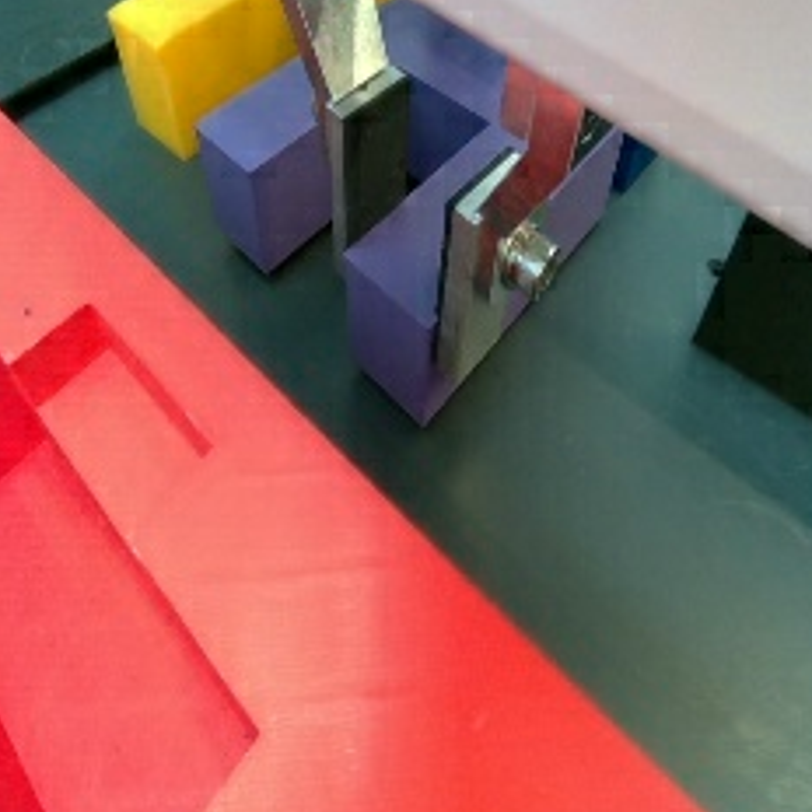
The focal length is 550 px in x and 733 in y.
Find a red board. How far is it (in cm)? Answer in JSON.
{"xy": [393, 705], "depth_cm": 7.0}
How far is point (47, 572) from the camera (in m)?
0.13
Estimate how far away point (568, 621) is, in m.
0.13
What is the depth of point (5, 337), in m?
0.10
